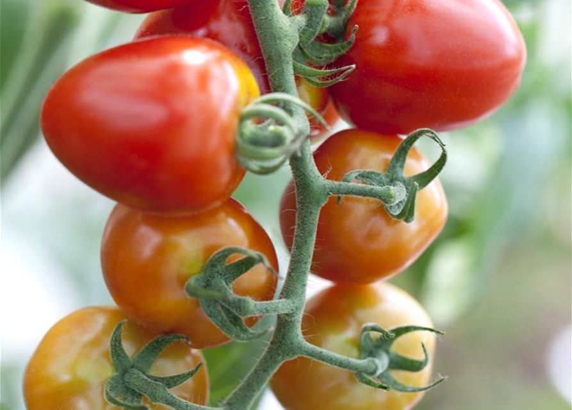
The distance between the lens and the curled sepal at pixel (399, 177) is 0.269 m.
The camera is separated from the green calyx at pixel (225, 296) by 0.250 m.
The camera is separated from the orange tomato at pixel (177, 258) by 0.260 m.
